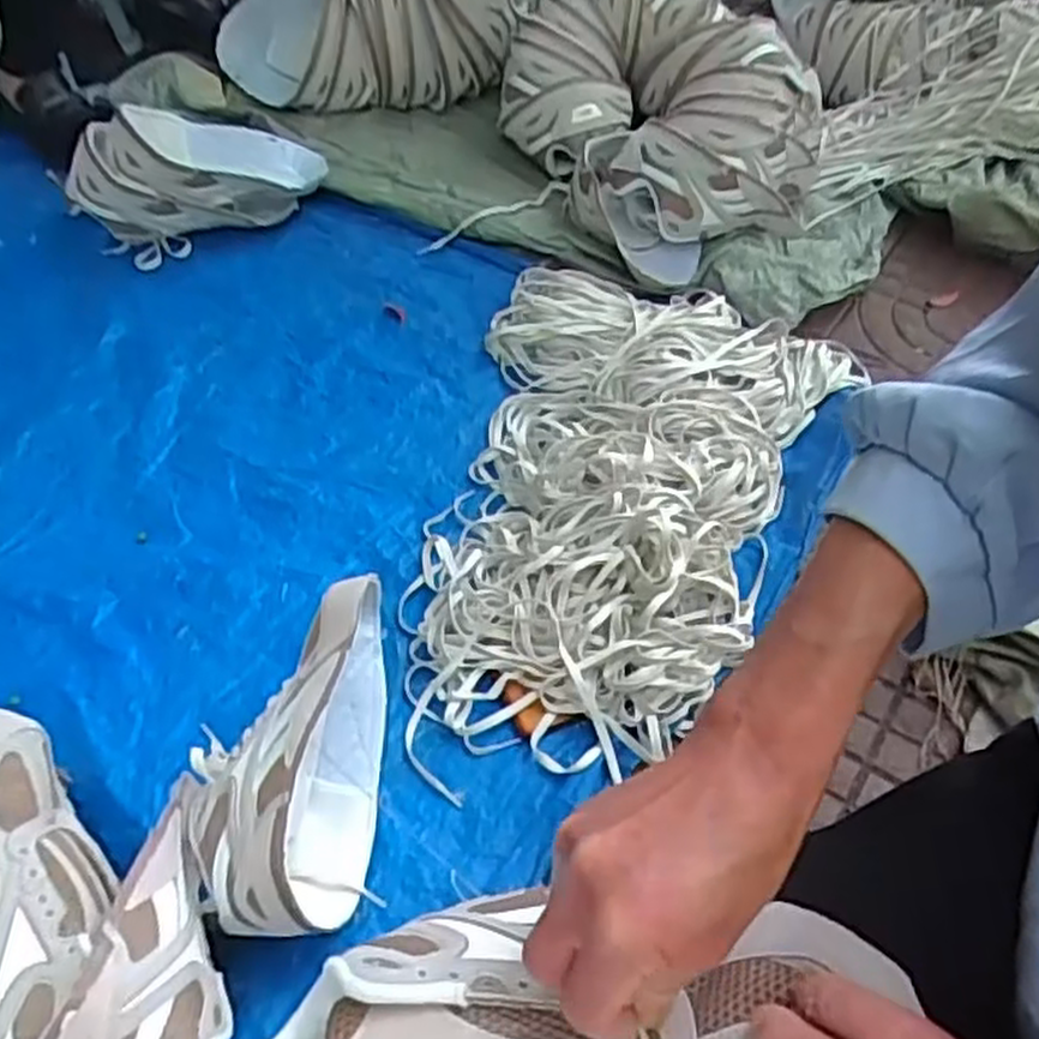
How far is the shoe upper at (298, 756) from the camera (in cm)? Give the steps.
Endpoints: (337, 581), (306, 936)
True span ≈ 26.1 cm
Apparent span = sqrt((337 - 306)^2 + (936 - 581)^2) = 356 px
Focal length ≈ 930 px
Distance from the camera = focal length * true span / apparent span = 930 * 26.1 / 356 = 68.2 cm
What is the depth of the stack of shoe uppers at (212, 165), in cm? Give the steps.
Endpoints: (77, 141), (315, 191)
True span ≈ 31.5 cm
Apparent span = sqrt((315 - 77)^2 + (191 - 141)^2) = 243 px
Distance from the camera = focal length * true span / apparent span = 930 * 31.5 / 243 = 120.6 cm
